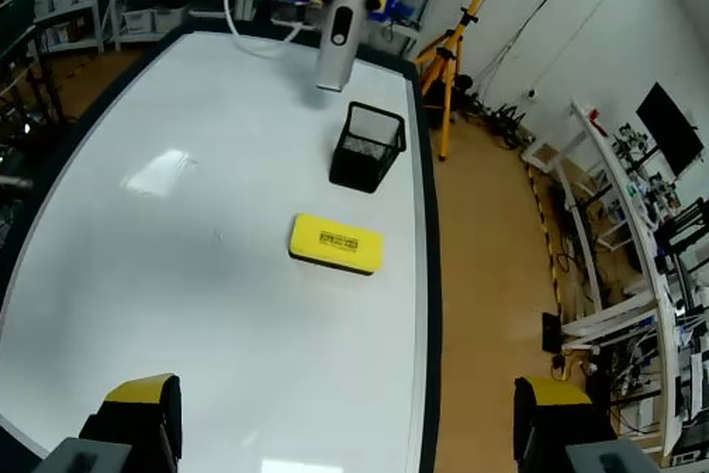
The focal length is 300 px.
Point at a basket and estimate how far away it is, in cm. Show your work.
Position in the image: (358, 158)
Edges: (339, 140), (395, 159)
Span in the image = sqrt((395 - 339)^2 + (159 - 140)^2) = 59 px
True span ≈ 7.4 cm
Depth = focal length * true span / span in the image = 300 * 7.4 / 59 = 37.6 cm
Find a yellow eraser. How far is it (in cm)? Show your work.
Position in the image: (320, 240)
Edges: (291, 234), (382, 256)
Span in the image = sqrt((382 - 291)^2 + (256 - 234)^2) = 94 px
True span ≈ 10.9 cm
Depth = focal length * true span / span in the image = 300 * 10.9 / 94 = 34.8 cm
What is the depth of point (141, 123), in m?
0.368
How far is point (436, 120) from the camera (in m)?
1.870
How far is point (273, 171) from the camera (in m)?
0.398
